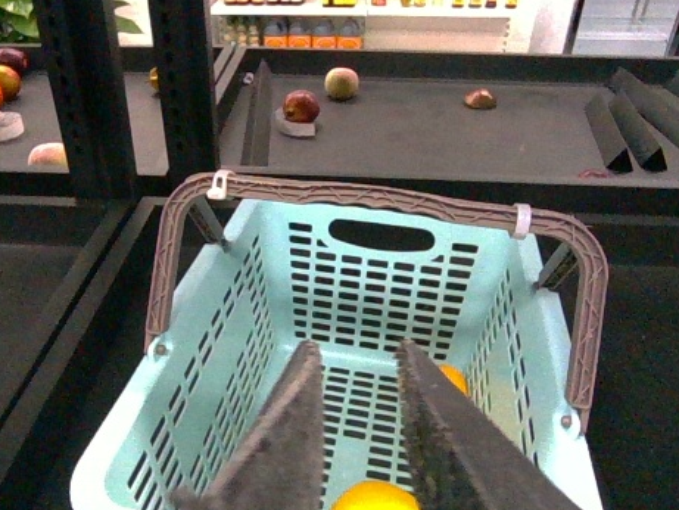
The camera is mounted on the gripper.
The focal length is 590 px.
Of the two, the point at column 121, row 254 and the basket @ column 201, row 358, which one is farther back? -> The more distant is the point at column 121, row 254.
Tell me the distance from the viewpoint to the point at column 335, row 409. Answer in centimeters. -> Somewhere near 60.8 centimeters.
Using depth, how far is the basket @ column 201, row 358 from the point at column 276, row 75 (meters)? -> It's about 1.227 meters.
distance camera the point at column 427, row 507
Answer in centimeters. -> Its depth is about 7.9 centimeters.
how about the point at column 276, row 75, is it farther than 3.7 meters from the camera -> no
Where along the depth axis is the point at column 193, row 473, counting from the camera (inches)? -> About 17.7 inches.
